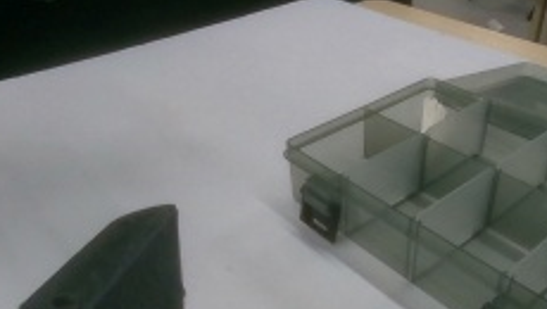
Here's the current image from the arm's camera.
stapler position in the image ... not found
box position in the image ... (519, 188)
